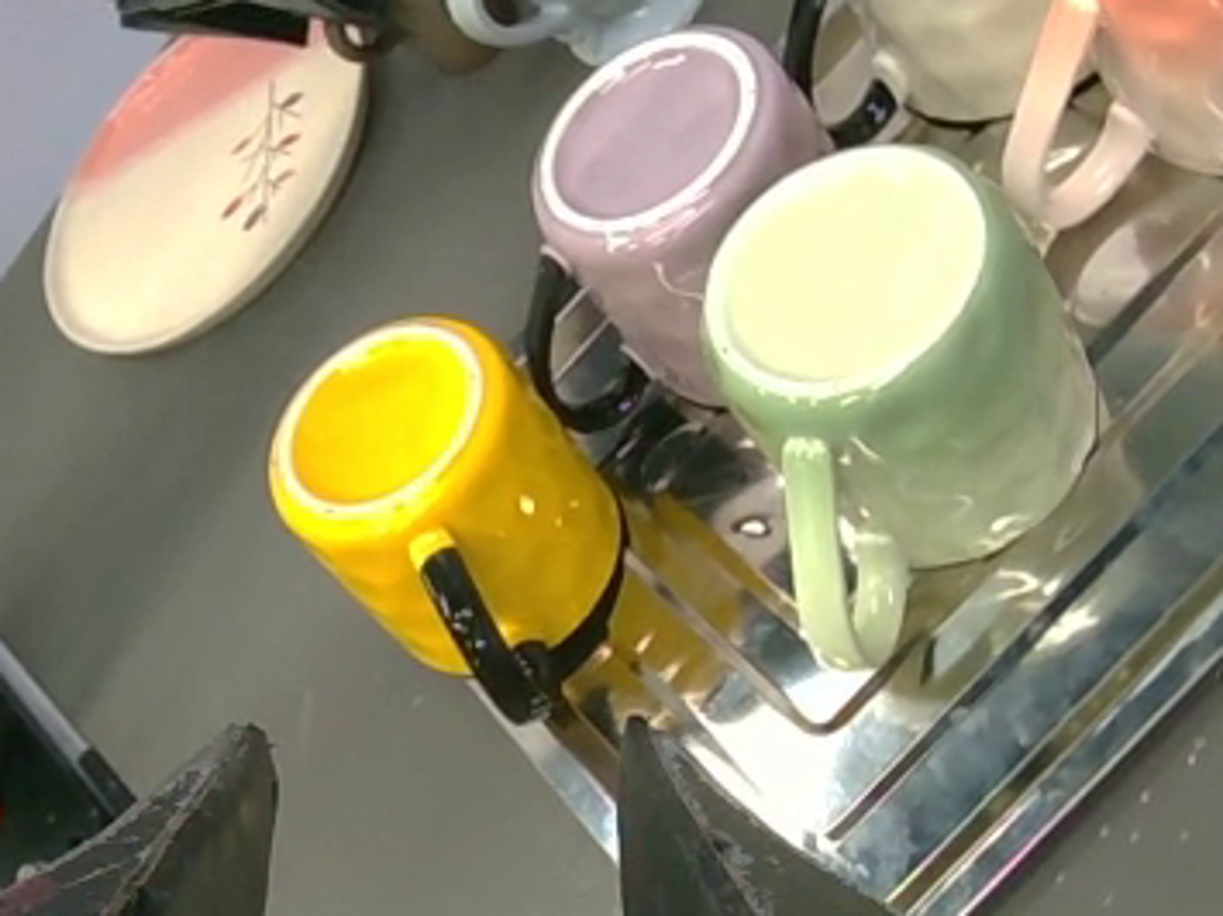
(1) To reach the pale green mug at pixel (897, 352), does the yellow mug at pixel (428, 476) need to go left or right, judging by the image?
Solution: right
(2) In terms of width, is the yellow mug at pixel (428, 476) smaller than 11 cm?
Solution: yes
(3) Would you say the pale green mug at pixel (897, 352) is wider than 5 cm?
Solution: yes
